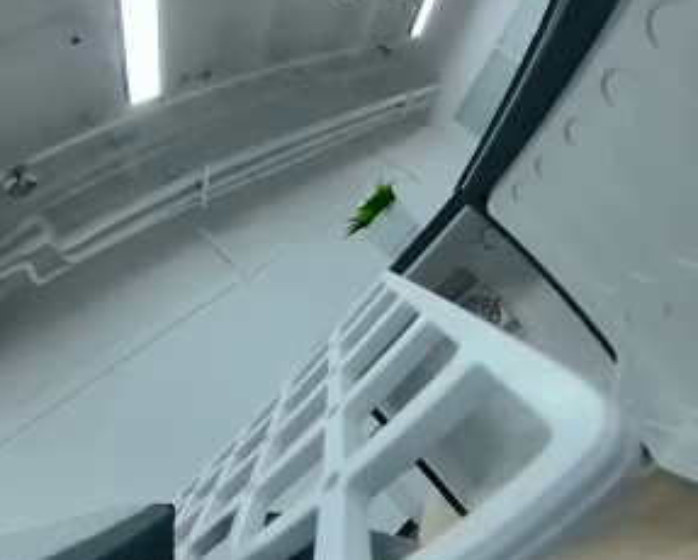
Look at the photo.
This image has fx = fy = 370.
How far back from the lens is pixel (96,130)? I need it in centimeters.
The camera sees pixel (96,130) at a depth of 169.0 cm.
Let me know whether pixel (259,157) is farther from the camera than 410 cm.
no
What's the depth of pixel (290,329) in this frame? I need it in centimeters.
The estimated depth of pixel (290,329) from the camera is 269.8 cm.
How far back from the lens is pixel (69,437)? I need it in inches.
From the lens, pixel (69,437) is about 65.7 in away.
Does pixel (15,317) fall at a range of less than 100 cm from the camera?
no
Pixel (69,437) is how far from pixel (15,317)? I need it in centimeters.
As the crow flies, pixel (15,317) to pixel (69,437) is 103.0 cm.
